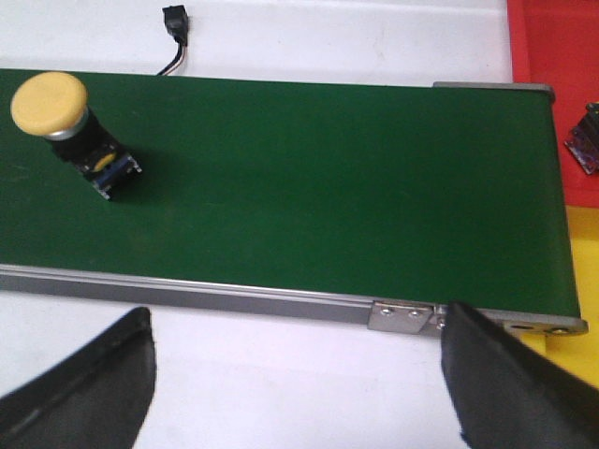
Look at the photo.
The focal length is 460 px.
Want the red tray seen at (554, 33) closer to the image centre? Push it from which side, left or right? right
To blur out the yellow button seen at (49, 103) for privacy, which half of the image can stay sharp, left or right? right
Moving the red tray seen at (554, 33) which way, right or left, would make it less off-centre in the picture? left
